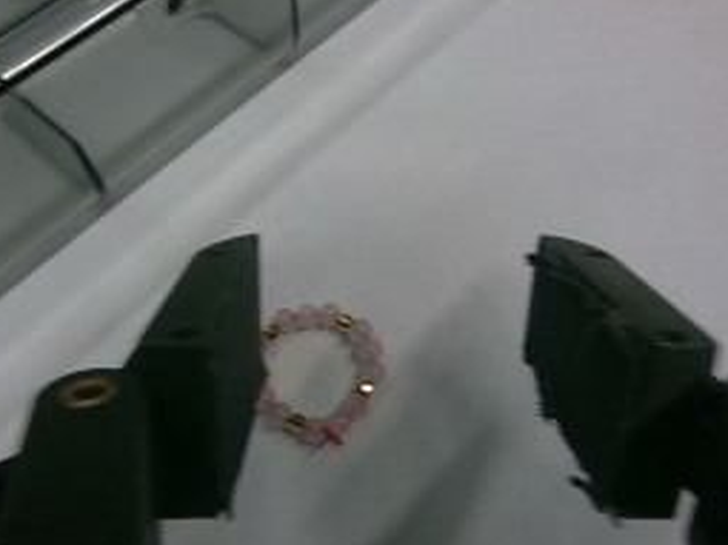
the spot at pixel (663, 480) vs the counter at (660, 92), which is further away counter at (660, 92)
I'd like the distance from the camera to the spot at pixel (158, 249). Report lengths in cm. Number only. 13.7
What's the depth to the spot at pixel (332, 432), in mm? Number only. 119
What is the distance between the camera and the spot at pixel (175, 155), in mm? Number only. 147
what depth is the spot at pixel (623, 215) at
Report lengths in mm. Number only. 142
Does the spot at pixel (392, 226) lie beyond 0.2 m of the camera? no
